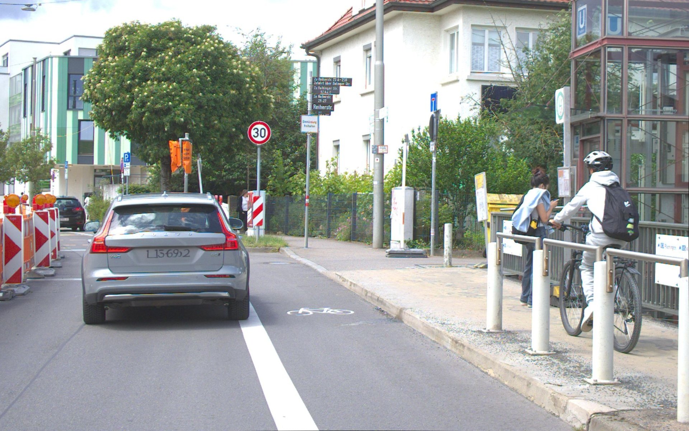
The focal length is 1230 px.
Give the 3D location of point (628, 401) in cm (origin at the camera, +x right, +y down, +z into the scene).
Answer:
(183, 120, 783)

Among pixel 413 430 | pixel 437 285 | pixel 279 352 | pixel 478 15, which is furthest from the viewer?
pixel 478 15

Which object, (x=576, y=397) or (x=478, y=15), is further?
(x=478, y=15)

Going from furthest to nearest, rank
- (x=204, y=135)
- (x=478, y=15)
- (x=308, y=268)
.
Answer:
1. (x=204, y=135)
2. (x=478, y=15)
3. (x=308, y=268)

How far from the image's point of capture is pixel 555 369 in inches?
363

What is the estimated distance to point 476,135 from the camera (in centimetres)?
2813

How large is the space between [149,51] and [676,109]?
976 inches

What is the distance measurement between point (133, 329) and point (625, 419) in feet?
23.0

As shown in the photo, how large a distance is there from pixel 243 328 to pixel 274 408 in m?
4.46

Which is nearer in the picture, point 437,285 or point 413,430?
point 413,430

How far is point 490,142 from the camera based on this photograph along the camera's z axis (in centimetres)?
2778

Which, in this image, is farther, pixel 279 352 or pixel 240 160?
pixel 240 160

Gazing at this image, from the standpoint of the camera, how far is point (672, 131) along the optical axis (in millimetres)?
21147

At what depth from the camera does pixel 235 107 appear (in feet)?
135

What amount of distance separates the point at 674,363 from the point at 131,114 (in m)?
33.7

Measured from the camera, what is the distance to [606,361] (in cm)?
837

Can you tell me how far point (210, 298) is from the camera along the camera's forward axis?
12.8 m

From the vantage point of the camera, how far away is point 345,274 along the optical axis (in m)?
20.3

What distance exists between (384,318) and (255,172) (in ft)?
121

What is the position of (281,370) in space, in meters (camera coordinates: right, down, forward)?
(-0.50, 1.30, 10.09)

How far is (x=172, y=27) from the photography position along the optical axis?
1617 inches

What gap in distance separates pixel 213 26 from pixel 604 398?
35416 millimetres

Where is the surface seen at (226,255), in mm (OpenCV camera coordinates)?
(-1209, 462, 12850)
